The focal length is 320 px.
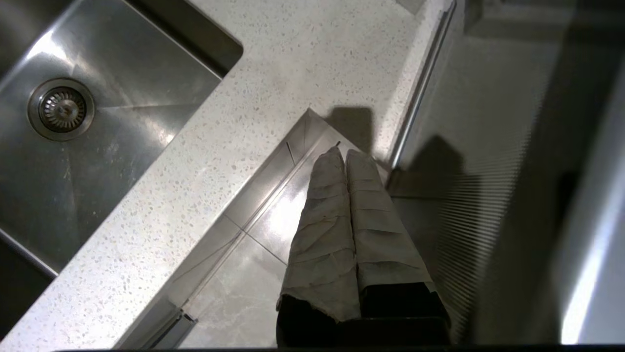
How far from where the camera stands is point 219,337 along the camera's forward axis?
1176 millimetres

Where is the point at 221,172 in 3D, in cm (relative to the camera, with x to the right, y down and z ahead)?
(-9.6, -0.7, 32.9)

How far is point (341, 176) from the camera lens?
111 millimetres

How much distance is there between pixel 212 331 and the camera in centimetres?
117.7

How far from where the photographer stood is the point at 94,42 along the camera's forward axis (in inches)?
22.07

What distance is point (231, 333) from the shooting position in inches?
46.31

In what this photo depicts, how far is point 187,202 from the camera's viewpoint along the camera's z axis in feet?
1.074

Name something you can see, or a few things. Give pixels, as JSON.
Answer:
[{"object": "tabletop", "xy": [273, 73]}]

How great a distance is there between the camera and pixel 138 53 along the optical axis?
1.849ft

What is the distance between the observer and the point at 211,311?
1177mm
